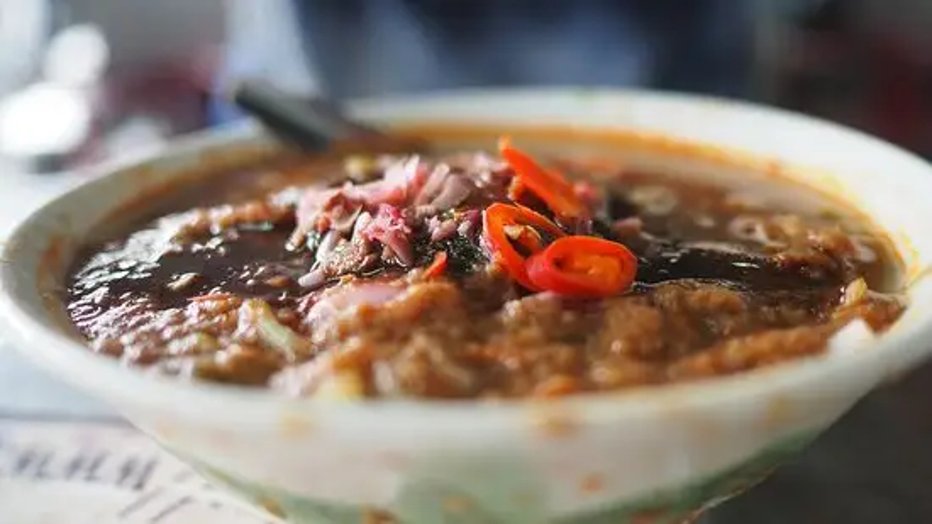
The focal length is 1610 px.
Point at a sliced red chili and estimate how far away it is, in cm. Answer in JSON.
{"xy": [583, 268], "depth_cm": 27.9}
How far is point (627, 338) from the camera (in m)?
0.26
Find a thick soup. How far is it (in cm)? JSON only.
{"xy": [480, 277], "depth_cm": 28.4}
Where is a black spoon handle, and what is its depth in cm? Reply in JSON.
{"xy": [300, 117], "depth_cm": 39.2}
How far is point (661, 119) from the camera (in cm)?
39.0
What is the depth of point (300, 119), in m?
0.39
